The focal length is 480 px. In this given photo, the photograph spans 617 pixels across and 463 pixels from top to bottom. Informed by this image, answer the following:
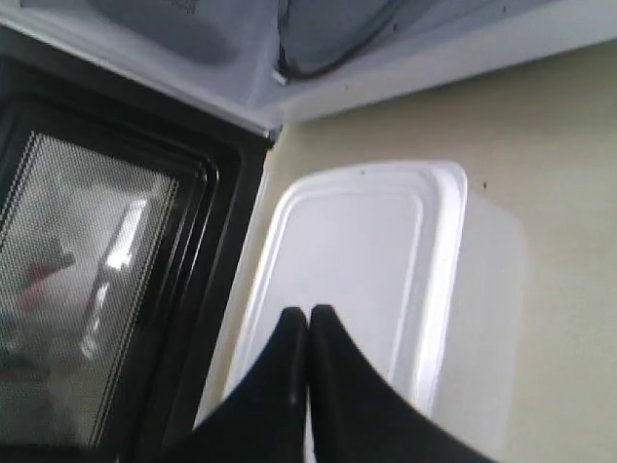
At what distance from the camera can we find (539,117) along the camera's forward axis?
0.231 m

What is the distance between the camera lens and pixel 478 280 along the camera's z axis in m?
0.233

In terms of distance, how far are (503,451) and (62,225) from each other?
1.036 feet

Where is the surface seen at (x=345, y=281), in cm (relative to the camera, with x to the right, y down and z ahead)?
(1.7, 2.3, 22.3)

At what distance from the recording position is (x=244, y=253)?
1.367ft

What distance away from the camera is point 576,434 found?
18.0 cm

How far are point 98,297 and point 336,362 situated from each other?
12.77 inches

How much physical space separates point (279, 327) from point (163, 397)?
0.309 m

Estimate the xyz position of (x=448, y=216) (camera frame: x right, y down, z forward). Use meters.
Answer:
(0.053, -0.006, 0.180)

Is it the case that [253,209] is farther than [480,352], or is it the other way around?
[253,209]

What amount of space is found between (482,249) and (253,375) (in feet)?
0.589

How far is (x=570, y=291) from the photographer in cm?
19.6

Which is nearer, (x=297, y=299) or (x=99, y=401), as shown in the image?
(x=297, y=299)

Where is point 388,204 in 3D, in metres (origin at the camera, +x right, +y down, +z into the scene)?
(0.035, -0.012, 0.211)

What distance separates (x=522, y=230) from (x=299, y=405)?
0.586ft

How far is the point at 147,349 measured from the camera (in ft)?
1.234

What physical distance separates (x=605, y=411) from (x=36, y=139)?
0.365 m

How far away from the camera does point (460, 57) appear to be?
0.238 meters

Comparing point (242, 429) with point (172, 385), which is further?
point (172, 385)

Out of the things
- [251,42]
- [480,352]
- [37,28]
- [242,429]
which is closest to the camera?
[242,429]

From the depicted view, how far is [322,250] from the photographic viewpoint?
24.3 cm

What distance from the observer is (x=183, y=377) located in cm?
38.1

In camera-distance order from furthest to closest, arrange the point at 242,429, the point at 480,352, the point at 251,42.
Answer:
the point at 251,42 → the point at 480,352 → the point at 242,429
